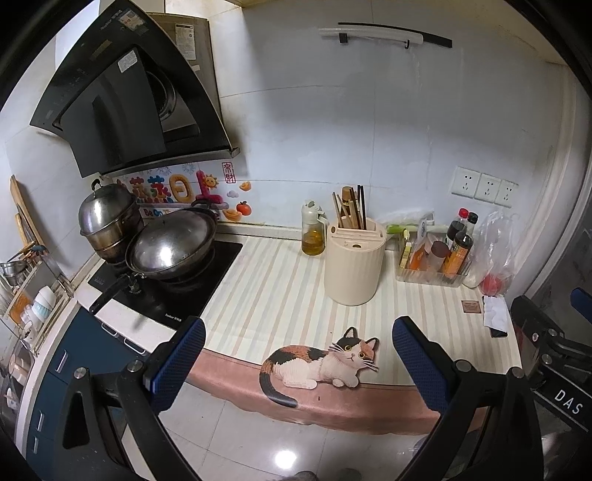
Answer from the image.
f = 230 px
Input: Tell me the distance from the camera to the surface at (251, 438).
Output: 85.2 cm
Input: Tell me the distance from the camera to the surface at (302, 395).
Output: 41.5 cm
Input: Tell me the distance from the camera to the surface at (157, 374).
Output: 6.3 cm
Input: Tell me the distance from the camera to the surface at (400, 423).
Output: 35.1 cm
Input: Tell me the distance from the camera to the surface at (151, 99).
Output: 34.8 cm
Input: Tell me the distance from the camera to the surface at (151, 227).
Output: 61.0 cm
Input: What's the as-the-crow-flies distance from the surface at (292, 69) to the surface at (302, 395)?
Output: 77.2 cm
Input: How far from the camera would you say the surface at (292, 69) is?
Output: 44.2 cm
